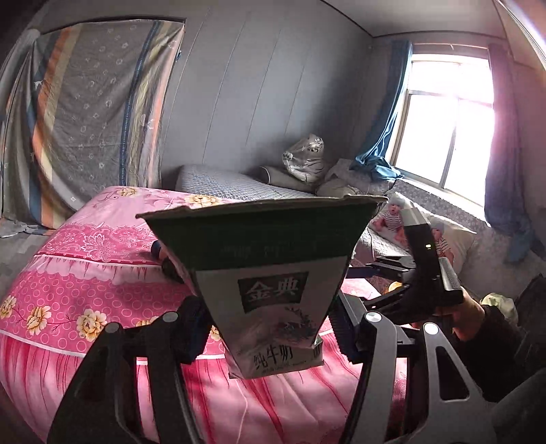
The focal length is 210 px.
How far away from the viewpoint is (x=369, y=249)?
1.06 m

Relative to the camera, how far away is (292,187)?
2.03 meters

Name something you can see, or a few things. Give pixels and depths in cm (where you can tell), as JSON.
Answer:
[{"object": "striped cloth", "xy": [85, 102]}, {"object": "grey quilted sofa", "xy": [239, 184]}, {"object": "window", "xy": [443, 137]}, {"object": "green-and-white milk carton", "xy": [273, 280], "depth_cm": 7.5}]

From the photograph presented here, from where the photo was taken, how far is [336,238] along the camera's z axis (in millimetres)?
71

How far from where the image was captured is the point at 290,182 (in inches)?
79.53

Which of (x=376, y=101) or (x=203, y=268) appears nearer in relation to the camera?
(x=203, y=268)

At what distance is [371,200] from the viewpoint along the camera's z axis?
0.07m

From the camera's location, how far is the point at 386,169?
1.78 m

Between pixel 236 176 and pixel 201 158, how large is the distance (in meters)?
0.40

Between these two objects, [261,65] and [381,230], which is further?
[261,65]

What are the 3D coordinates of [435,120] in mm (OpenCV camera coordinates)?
(1755, -1095, 1546)

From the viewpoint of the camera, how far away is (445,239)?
1014mm

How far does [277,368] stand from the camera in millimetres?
109

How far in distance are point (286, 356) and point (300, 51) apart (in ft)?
8.38

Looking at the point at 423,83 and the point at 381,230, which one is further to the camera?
the point at 423,83

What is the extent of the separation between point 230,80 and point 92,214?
1831 mm

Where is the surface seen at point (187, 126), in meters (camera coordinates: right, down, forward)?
(-0.782, -0.870, 1.667)
